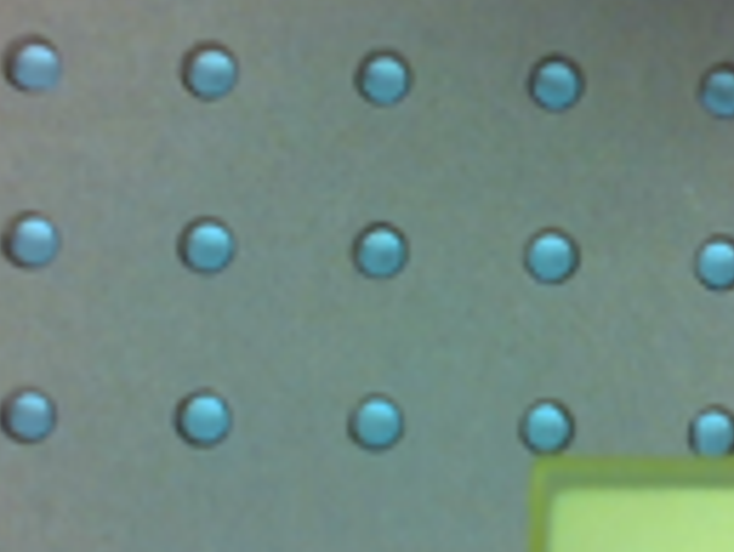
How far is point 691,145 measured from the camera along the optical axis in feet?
0.84

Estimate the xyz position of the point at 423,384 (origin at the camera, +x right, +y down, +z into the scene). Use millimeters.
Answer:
(8, 16, 256)

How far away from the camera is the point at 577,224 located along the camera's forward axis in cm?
25.7

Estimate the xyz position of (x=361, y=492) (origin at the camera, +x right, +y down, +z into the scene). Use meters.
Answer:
(-0.001, 0.032, 0.256)

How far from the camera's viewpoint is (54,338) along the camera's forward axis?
10.08 inches

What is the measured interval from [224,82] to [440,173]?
3.4cm

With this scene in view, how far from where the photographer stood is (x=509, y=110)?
0.26 metres

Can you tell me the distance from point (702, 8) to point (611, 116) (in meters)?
0.02

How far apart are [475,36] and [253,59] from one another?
33 millimetres

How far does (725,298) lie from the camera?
257 millimetres

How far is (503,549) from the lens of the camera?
0.26 meters

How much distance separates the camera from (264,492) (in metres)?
0.26

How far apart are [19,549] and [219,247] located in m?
0.05

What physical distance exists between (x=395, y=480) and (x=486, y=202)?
0.04 m

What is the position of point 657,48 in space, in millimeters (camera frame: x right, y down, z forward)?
(43, -33, 258)

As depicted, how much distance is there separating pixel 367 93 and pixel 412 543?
67 millimetres

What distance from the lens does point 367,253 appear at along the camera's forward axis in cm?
25.9

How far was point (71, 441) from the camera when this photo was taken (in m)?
0.26
